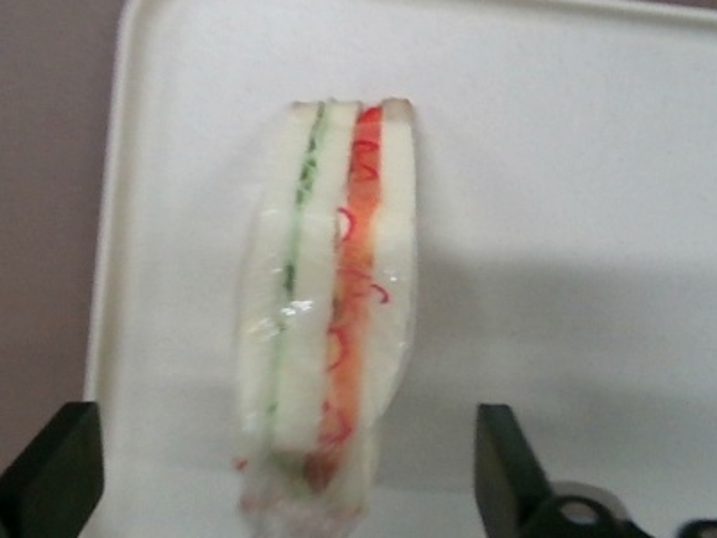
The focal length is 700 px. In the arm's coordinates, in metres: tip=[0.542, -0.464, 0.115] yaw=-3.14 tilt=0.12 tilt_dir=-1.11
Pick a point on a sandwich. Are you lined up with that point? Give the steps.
Sandwich: pixel (319, 330)
Where the gripper would land: (303, 388)
Offset right in the image ≈ 0.004 m
Offset up in the image ≈ 0.014 m
Image right, in the arm's axes = (cos(yaw), sin(yaw)) = (cos(-3.14), sin(-3.14)) = (-1.000, -0.002)
Image up, in the arm's axes = (-sin(yaw), cos(yaw)) = (0.002, -1.000)
Move = offset right × image right + offset up × image up = 0.004 × (-1.000, -0.002) + 0.014 × (0.002, -1.000) = (-0.004, -0.014) m
Target = tip + move = (0.542, -0.464) + (-0.004, -0.014) = (0.538, -0.478) m
Distance to move = √((-0.004)² + (-0.014)²) = 0.015 m
Lined up (within 0.02 m)? 0.015 < 0.02, so yes
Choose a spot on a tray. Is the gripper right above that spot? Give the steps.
Tray: pixel (664, 223)
Where the gripper would land: (303, 388)
Offset right in the image ≈ 0.128 m
Offset up in the image ≈ 0.036 m
Image right, in the arm's axes = (cos(yaw), sin(yaw)) = (cos(-3.14), sin(-3.14)) = (-1.000, -0.002)
Image up, in the arm's axes = (-sin(yaw), cos(yaw)) = (0.002, -1.000)
Move = offset right × image right + offset up × image up = 0.128 × (-1.000, -0.002) + 0.036 × (0.002, -1.000) = (-0.128, -0.036) m
Target = tip + move = (0.542, -0.464) + (-0.128, -0.036) = (0.414, -0.500) m
Distance to move = √((-0.128)² + (-0.036)²) = 0.133 m
Lined up (within 0.02 m)? 0.133 ≥ 0.02, so no
